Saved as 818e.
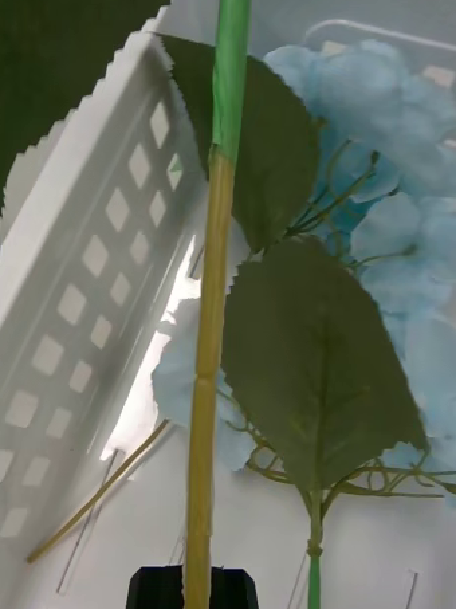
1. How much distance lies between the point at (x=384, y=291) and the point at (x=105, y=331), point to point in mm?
144 mm
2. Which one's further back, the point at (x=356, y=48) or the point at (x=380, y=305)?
the point at (x=380, y=305)
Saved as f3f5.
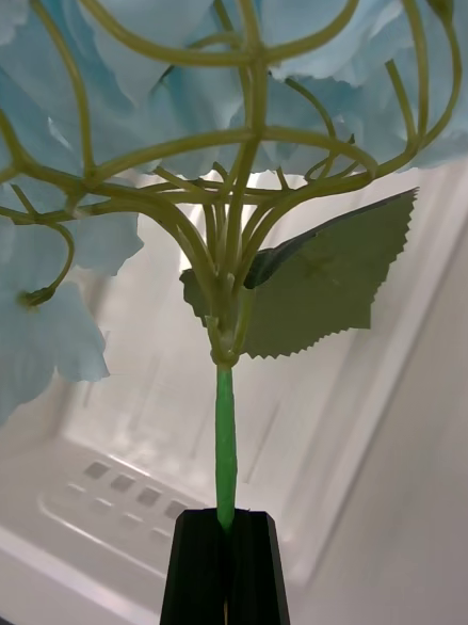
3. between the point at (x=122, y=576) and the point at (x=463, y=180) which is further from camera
the point at (x=463, y=180)
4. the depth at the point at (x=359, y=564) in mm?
344 mm
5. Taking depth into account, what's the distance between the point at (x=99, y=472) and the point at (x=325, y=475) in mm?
192 mm
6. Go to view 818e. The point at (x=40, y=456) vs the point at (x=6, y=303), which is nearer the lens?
the point at (x=6, y=303)
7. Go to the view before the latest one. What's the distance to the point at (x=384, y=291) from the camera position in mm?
268 mm
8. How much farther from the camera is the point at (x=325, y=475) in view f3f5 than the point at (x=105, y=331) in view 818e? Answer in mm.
69 mm
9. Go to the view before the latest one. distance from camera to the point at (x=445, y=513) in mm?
260 mm
